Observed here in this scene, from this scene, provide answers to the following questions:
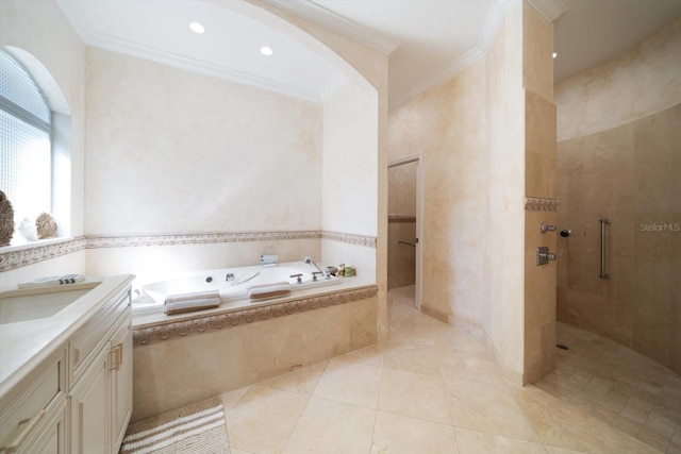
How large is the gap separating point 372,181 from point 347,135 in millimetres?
750

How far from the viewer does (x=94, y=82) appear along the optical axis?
84.4 inches

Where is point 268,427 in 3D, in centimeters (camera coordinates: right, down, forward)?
(-40, 113, 136)

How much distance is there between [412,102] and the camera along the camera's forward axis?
10.2ft

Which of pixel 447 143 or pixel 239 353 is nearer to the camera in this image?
pixel 239 353

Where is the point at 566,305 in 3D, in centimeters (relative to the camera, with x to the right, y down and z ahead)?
(251, 87, 268)

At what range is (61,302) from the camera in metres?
1.14

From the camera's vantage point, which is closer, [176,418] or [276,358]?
[176,418]

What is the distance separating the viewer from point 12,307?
105cm

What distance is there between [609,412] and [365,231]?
78.5 inches

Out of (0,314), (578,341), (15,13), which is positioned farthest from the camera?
(578,341)

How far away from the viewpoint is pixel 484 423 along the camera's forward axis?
4.54 ft

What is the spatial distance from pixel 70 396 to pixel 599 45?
410 cm

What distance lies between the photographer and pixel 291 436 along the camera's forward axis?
1306 millimetres

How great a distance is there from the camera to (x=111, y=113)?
7.22ft

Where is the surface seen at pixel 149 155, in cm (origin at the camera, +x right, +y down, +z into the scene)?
(-185, -69, 234)

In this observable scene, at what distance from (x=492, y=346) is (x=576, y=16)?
2.71 m

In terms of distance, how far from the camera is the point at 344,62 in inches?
81.0

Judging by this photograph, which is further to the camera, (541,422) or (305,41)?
(305,41)

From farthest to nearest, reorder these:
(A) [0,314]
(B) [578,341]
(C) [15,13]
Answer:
(B) [578,341]
(C) [15,13]
(A) [0,314]

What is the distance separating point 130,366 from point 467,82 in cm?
347

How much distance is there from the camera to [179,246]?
2482 mm

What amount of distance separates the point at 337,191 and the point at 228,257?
146 centimetres
